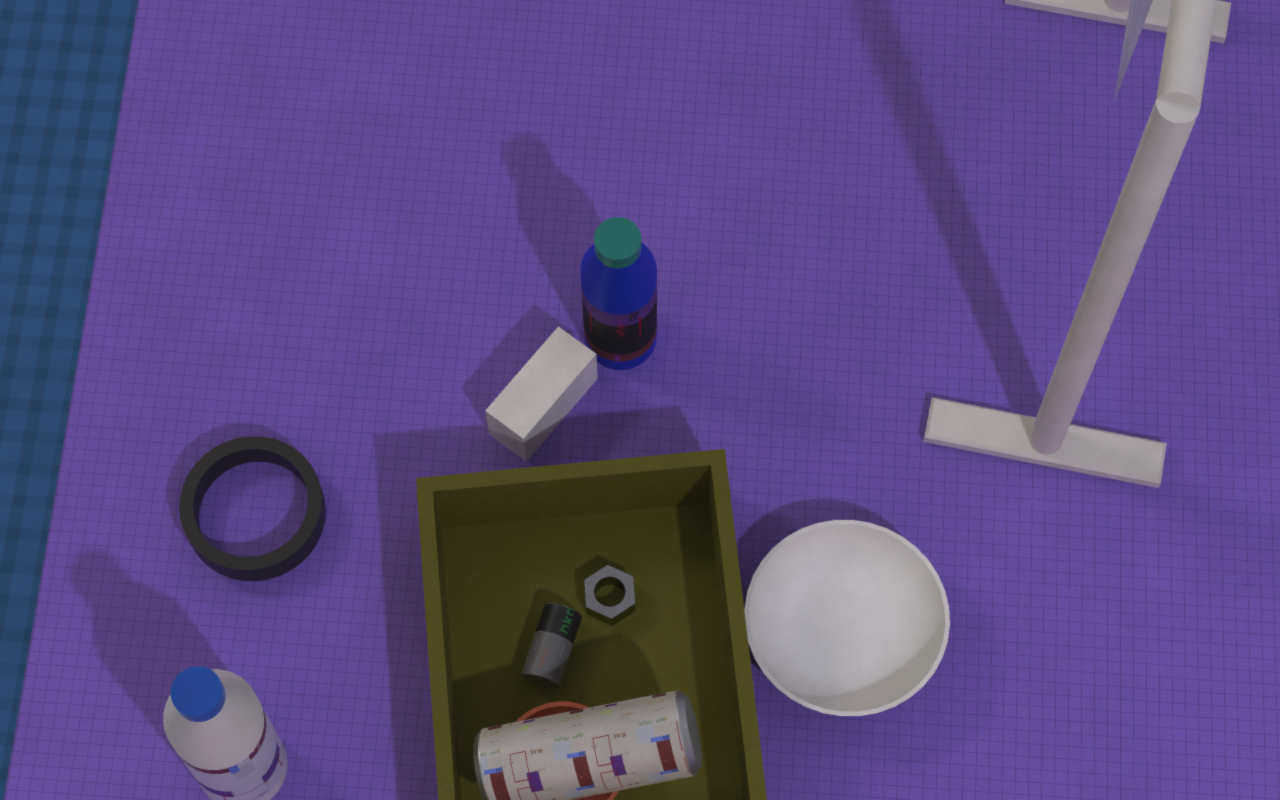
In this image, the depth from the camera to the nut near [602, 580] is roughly 1.66 m.
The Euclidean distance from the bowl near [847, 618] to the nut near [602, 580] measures 0.16 m.
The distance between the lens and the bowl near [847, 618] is 1.66 m.
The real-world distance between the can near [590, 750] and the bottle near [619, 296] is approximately 0.30 m.
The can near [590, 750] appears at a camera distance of 1.53 m.
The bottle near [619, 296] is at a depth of 1.63 m.
